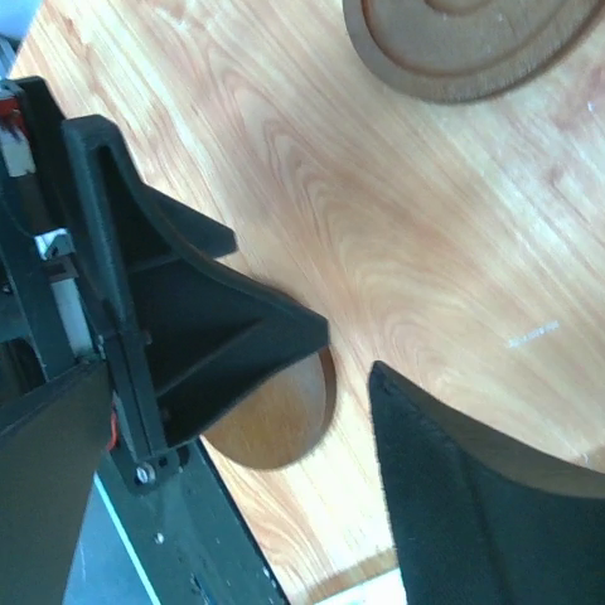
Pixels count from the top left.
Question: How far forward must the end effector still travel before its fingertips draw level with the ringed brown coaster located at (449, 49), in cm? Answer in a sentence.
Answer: The fingertips would draw level with the ringed brown coaster located at (449, 49) after a forward move of 14.3 centimetres.

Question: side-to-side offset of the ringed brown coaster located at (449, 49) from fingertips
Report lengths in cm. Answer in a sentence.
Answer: With respect to the gripper tips, the lateral displacement of the ringed brown coaster located at (449, 49) is 8.5 centimetres to the right.

